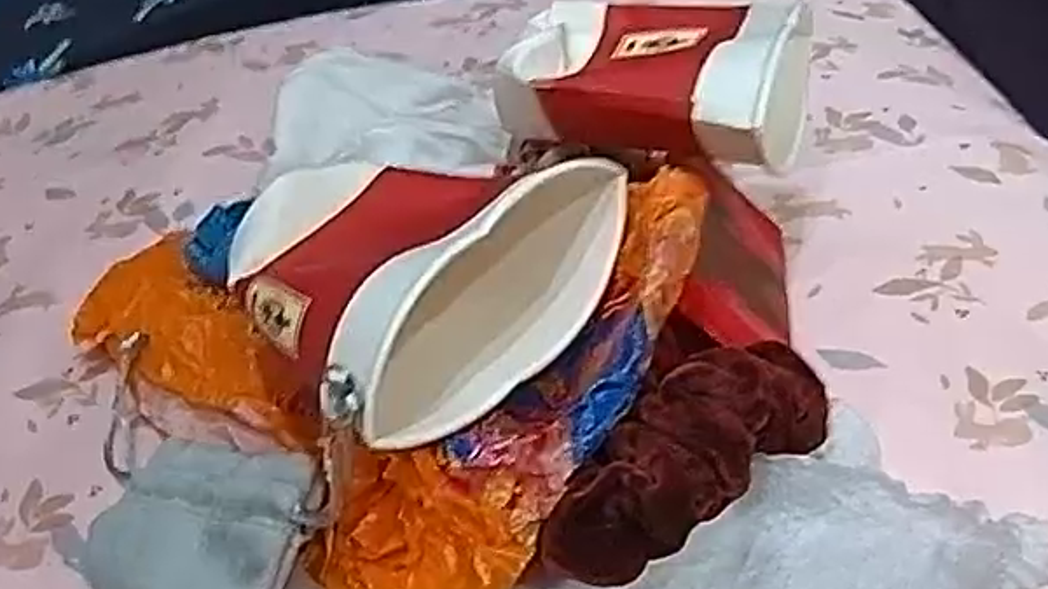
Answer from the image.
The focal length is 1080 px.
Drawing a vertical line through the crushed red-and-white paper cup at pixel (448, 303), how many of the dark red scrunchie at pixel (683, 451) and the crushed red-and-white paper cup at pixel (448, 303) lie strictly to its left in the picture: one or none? None.
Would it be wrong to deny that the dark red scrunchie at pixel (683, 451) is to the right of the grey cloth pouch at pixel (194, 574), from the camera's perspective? Yes.
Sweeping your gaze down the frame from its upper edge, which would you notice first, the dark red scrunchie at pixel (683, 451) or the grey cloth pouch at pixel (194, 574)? The dark red scrunchie.
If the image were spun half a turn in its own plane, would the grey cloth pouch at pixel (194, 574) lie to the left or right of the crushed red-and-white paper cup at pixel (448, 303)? Right.
